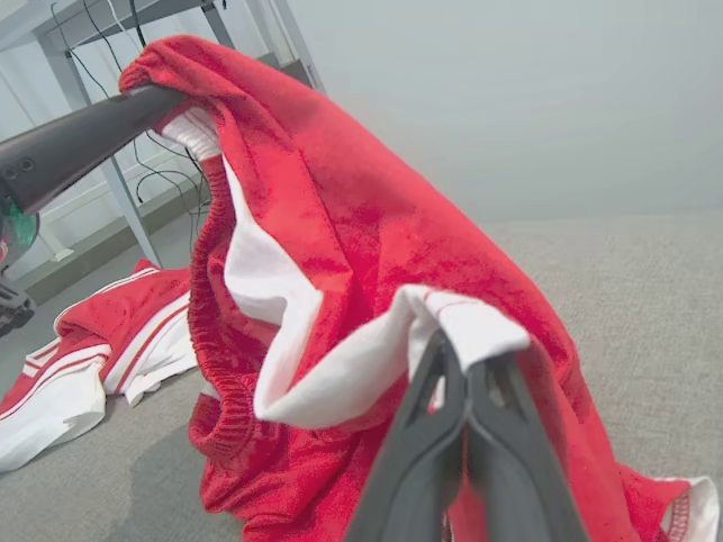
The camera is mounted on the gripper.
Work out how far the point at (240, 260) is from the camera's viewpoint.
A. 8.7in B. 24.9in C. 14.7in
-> A. 8.7in
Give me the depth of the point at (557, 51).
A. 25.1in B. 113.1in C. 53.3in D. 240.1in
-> A. 25.1in
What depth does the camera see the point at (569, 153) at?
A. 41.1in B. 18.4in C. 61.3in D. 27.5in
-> D. 27.5in
